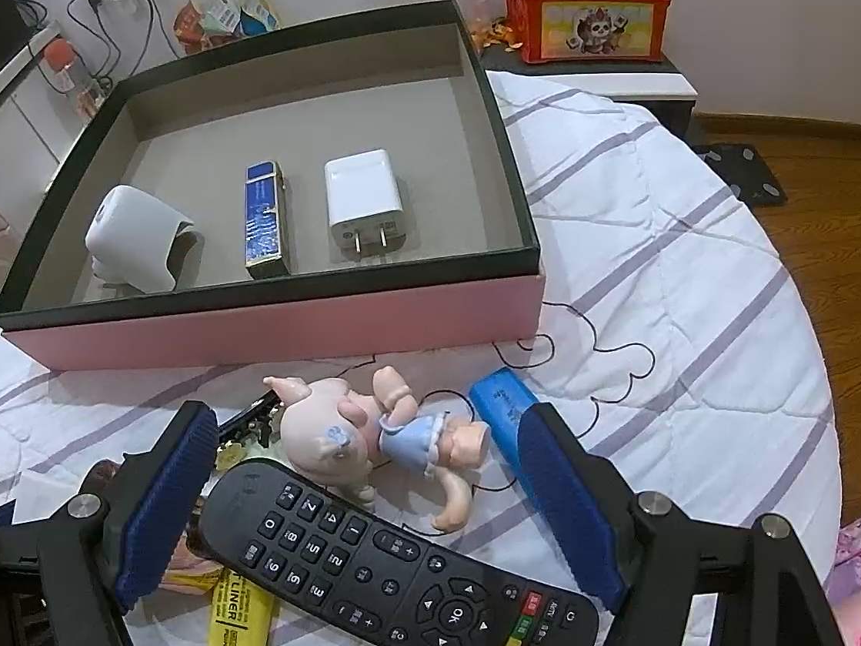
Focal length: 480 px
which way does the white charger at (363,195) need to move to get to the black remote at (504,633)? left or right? Right.
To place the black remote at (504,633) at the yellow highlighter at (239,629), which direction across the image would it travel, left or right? Left.
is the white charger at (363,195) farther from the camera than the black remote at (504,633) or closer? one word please Farther.
